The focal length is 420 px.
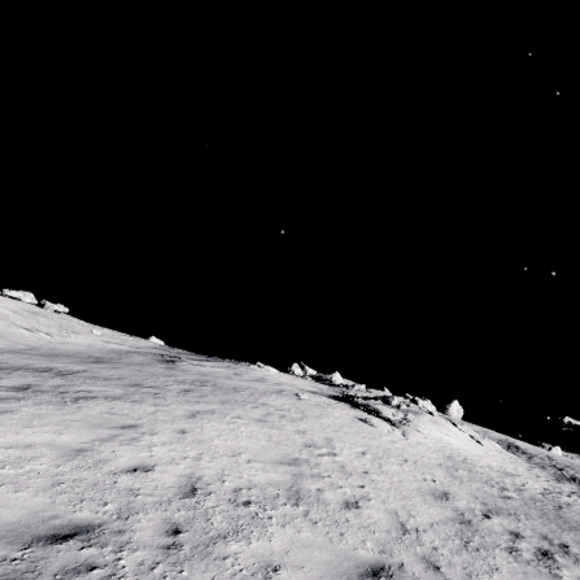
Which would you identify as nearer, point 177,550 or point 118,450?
point 177,550

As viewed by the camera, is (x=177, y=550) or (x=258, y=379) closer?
(x=177, y=550)

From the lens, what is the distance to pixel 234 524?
5.97 meters

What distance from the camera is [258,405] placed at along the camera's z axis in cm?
1355

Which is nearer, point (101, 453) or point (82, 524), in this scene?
point (82, 524)

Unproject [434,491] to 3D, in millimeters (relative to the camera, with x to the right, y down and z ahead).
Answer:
(3804, 5381, 10531)

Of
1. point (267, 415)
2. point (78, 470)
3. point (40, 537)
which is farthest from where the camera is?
point (267, 415)

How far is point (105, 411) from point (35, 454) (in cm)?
305

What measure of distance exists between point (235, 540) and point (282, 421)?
7.18 meters

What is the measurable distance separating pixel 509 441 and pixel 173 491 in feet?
122

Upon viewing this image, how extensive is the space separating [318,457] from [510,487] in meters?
7.96

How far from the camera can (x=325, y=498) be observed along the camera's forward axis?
796 centimetres

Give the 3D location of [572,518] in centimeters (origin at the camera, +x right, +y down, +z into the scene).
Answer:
(845, 690, 1184)

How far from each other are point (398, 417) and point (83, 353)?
43.3ft

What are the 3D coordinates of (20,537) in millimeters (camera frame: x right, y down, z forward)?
(-3060, 2836, 4463)

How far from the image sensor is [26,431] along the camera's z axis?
738 cm

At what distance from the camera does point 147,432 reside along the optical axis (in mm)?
8844

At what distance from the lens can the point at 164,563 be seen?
459 centimetres

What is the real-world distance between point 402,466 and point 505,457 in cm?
1337

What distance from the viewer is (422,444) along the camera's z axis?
15046 millimetres

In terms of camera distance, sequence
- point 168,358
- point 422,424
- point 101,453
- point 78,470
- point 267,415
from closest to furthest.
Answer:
point 78,470
point 101,453
point 267,415
point 422,424
point 168,358

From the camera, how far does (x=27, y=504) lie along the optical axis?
5185 mm

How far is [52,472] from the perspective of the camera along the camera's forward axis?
6.20m
